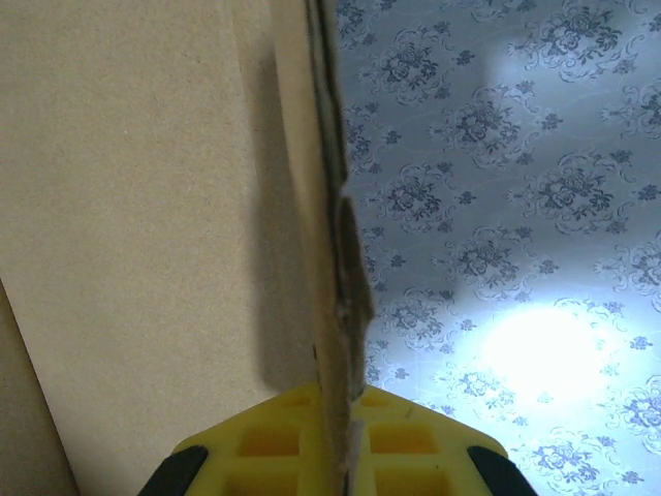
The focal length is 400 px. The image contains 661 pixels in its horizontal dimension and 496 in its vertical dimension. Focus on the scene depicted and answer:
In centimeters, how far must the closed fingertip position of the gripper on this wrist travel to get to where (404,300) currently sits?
30.8

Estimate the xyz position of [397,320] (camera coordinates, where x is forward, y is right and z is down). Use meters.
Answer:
(0.400, 0.065, 0.072)

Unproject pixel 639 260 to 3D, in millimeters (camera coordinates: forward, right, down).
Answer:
(302, 233, 9)

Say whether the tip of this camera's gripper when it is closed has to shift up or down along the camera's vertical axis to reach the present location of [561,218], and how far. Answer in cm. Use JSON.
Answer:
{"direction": "up", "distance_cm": 5.9}

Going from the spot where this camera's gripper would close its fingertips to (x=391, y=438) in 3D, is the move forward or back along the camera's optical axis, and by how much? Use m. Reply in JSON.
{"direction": "back", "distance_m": 0.021}

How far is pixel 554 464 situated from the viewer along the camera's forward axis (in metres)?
0.354

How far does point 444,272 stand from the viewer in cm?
37.1

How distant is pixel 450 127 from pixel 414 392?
0.256 metres

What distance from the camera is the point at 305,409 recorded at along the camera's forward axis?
0.077m

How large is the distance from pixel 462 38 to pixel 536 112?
0.087 meters

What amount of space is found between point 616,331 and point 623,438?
9.1cm

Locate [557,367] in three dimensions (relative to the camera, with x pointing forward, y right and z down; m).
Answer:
(0.341, 0.192, 0.101)

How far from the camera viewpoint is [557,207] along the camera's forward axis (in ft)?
1.053

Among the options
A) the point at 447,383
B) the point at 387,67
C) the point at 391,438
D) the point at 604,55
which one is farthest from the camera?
the point at 447,383

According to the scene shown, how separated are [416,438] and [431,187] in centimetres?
31.5

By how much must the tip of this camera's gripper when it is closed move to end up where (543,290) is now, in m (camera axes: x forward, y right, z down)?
(0.242, 0.176, 0.000)

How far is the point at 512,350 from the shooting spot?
355mm

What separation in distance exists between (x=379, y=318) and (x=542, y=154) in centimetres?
20.9

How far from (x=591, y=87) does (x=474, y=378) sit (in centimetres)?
26.1

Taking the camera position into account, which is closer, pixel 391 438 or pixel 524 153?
pixel 391 438

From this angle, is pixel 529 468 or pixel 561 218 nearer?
pixel 561 218

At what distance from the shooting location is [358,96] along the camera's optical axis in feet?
1.245

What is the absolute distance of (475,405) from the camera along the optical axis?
0.378 m

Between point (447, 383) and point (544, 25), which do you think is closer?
point (544, 25)

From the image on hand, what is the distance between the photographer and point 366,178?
0.390 m

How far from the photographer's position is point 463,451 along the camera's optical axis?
0.062 m

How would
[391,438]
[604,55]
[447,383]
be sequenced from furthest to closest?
[447,383] → [604,55] → [391,438]
